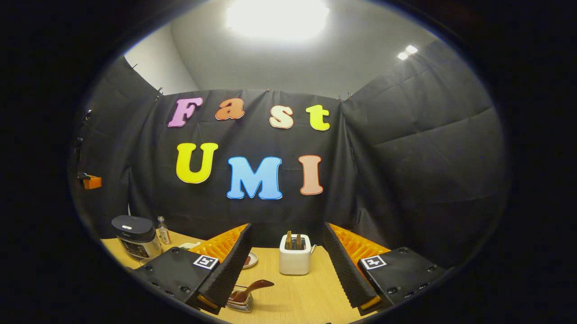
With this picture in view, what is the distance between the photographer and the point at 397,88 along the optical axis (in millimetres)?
571

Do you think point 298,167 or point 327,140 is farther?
point 327,140

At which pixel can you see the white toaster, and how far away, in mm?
(295, 256), 424 mm

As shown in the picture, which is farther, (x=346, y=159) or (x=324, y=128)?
(x=324, y=128)

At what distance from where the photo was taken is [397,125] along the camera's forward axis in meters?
0.613

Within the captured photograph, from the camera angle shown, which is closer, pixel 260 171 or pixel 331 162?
pixel 260 171

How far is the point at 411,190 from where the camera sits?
50.1cm

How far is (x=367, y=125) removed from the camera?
0.882 m

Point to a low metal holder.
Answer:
(241, 306)

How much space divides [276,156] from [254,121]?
1.177 feet

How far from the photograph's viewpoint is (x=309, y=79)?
2.392m

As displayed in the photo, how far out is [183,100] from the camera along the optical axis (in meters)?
0.948

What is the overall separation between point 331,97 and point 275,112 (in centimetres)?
66.6

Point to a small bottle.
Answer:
(163, 230)

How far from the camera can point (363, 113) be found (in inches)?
36.71

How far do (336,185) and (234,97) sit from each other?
118.3 centimetres

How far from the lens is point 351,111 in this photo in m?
1.105

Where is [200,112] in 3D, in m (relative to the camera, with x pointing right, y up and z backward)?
(-0.741, 0.498, -0.973)

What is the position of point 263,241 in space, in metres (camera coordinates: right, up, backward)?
(-0.172, -0.600, -0.848)

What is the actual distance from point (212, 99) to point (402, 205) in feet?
5.341
